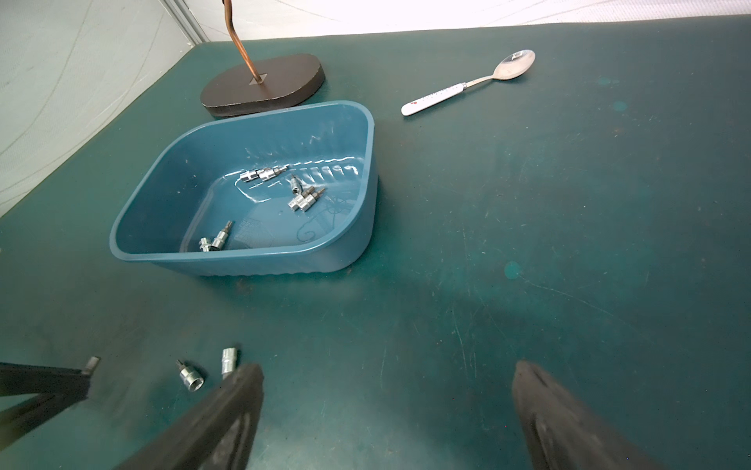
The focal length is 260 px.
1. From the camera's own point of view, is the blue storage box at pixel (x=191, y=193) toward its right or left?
left
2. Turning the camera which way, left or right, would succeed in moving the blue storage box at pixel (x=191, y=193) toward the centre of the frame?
left
